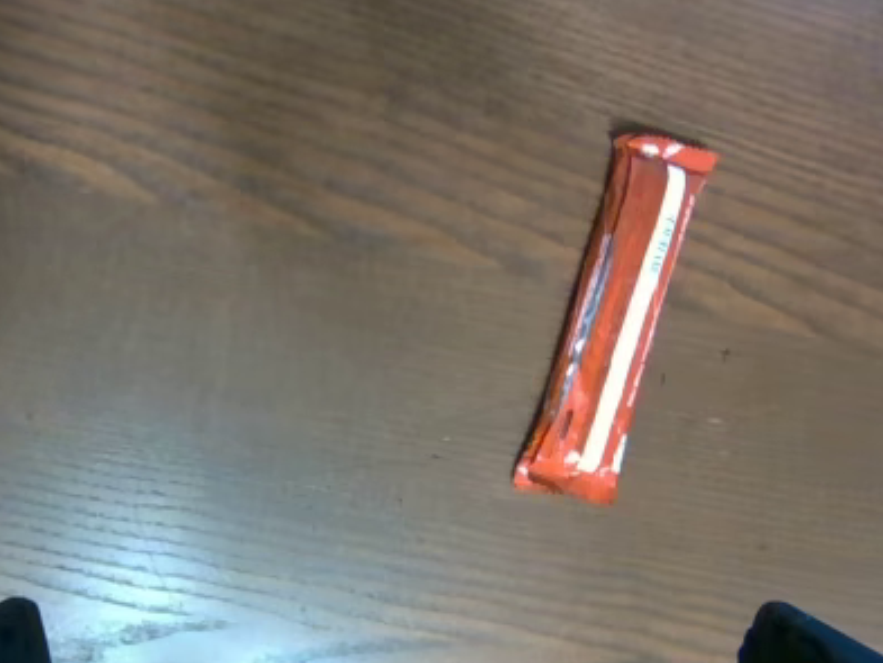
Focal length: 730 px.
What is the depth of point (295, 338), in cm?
33.6
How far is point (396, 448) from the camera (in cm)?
34.8
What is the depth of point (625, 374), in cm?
34.5
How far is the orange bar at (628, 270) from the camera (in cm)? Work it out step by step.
True size ≈ 18.0 cm
Endpoints: (560, 494), (670, 137)
Size in pixels = √((670 - 560)² + (494 - 137)²) = 374 px
Depth = focal length × true size / size in pixels = 730 × 18.0 / 374 = 35.1 cm
